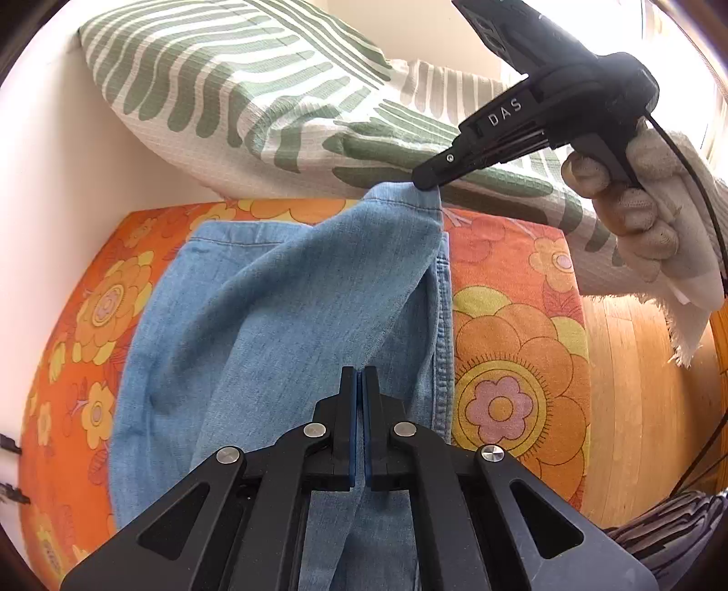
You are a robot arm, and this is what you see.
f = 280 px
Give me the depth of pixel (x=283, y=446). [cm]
7.0 cm.
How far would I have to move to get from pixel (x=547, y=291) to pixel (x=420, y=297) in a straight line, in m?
0.107 m.
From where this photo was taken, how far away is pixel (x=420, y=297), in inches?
6.6 in.
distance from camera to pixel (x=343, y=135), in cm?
25.4 cm.
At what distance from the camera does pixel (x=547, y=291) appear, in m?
0.179 m.
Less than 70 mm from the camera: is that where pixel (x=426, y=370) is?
Nope.
